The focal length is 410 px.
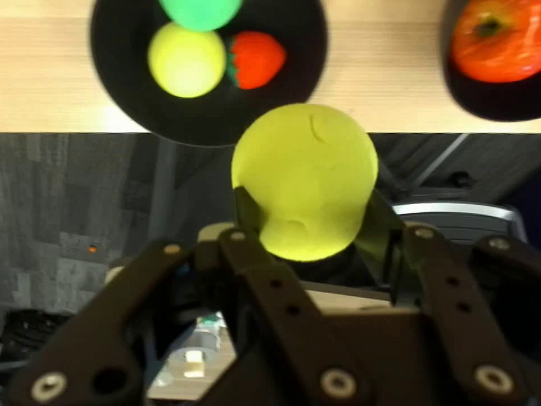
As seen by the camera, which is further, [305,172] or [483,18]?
[483,18]

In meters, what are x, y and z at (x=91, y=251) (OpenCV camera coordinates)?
(-0.771, 0.208, 1.729)

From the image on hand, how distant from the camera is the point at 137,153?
1.359 m

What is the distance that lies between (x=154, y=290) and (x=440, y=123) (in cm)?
40.0

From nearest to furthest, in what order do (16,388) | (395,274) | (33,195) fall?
1. (16,388)
2. (395,274)
3. (33,195)

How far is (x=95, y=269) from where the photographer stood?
182.2 cm

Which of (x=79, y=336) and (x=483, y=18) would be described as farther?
(x=483, y=18)

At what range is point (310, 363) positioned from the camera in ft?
0.239

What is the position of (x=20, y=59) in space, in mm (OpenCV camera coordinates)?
(-220, -126, 349)

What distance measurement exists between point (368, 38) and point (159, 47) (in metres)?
0.175

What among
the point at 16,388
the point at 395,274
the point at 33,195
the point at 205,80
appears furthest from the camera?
the point at 33,195

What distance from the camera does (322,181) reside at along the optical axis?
142mm

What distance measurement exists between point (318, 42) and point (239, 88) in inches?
3.29

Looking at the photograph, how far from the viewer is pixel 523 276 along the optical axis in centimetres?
11.4

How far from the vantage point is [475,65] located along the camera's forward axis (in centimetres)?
35.0

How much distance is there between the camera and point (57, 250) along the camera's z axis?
5.652 feet

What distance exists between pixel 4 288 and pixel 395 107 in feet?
7.029

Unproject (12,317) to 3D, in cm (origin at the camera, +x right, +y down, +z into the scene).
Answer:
(-138.1, 61.5, 211.2)

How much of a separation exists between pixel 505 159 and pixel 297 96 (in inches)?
53.83

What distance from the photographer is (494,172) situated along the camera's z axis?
149.6cm

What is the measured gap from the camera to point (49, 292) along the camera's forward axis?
1968mm

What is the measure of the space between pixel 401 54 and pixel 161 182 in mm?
1110

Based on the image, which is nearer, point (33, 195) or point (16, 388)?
point (16, 388)
